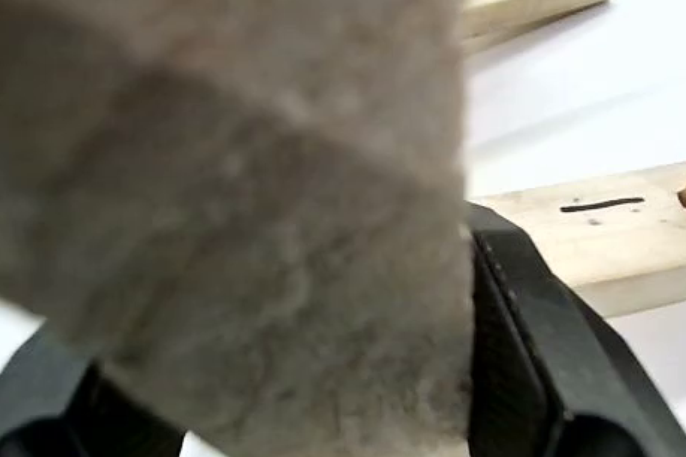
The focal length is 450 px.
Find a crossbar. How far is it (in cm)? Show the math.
Position in the image: (623, 230)
Opposite edges: (619, 176), (642, 310)
Apparent size = √((642 - 619)² + (310 - 176)²) = 136 px
True size ≈ 4.4 cm
Depth = focal length · true size / apparent size = 450 · 4.4 / 136 = 14.6 cm
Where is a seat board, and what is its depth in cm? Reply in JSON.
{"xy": [236, 148], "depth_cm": 4.6}
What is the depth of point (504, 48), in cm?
25.3
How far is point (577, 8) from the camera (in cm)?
25.8
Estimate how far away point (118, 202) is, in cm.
4.6
